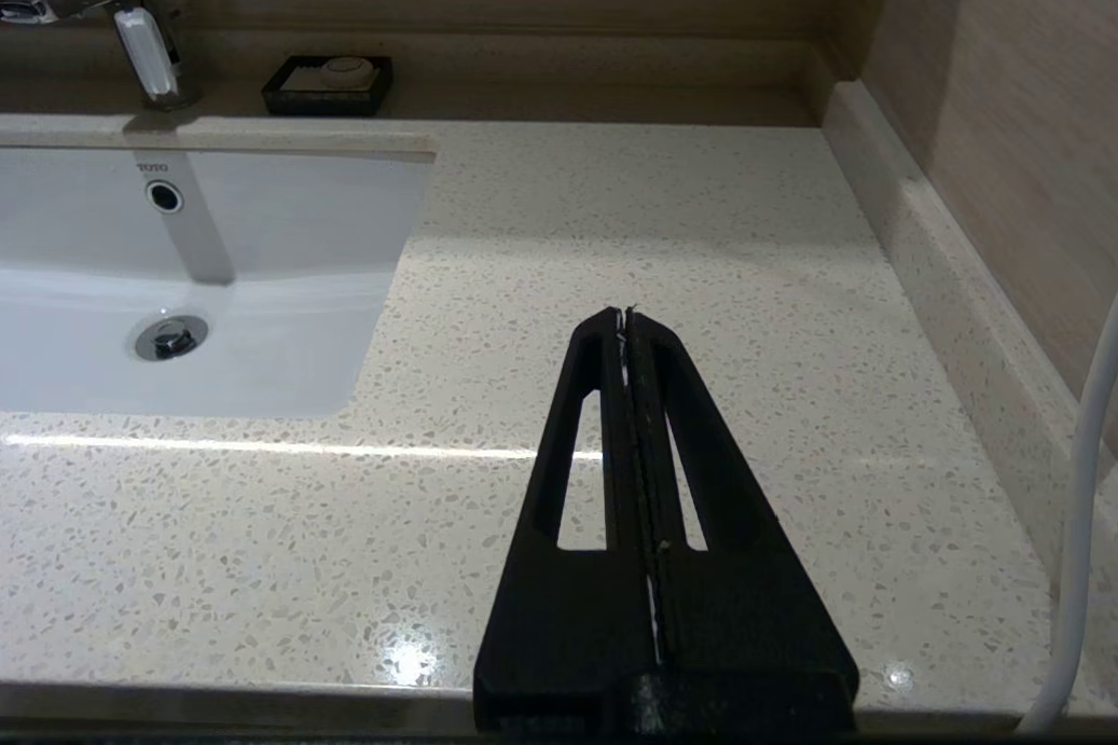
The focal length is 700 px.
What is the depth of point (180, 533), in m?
0.295
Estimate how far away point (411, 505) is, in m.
0.304
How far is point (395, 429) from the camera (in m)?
0.336
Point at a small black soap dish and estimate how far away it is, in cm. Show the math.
Position in the image: (327, 85)
Opposite edges: (264, 86), (390, 86)
Size in the image = 390 - 264 = 126 px
Actual size ≈ 10.8 cm
Depth = focal length · actual size / size in the image = 700 · 10.8 / 126 = 60.0 cm
